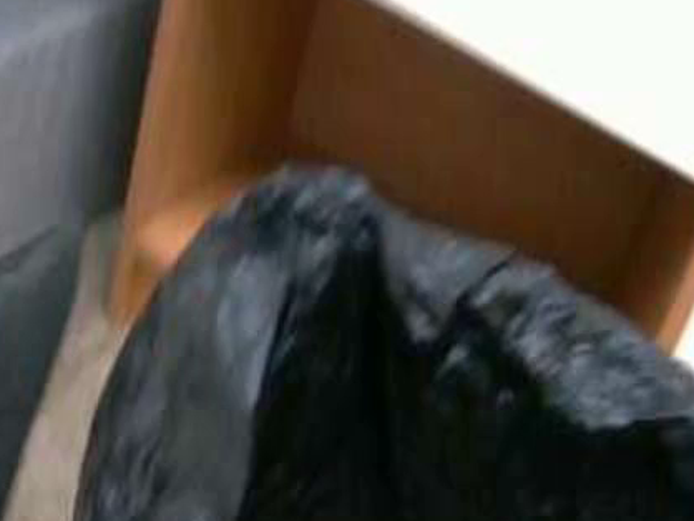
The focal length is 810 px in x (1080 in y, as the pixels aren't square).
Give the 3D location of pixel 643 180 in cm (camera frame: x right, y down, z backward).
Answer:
(29.3, -6.0, -80.6)

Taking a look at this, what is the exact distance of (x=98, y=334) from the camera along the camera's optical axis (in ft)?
2.158

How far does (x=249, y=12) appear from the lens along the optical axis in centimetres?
69.6

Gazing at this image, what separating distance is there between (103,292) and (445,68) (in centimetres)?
38.4

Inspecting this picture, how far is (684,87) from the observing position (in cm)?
47.4

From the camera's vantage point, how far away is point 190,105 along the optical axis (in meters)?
0.650

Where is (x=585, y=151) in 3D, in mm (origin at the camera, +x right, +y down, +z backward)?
(237, -82, -812)

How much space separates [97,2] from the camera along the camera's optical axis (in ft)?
2.055

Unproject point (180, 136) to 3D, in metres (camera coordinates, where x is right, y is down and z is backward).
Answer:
(-0.136, -0.075, -0.652)

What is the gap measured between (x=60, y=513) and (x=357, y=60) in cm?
48.9

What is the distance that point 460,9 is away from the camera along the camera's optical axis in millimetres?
506

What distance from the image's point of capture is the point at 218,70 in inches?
26.57

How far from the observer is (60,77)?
60.8 centimetres

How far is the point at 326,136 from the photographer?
904mm
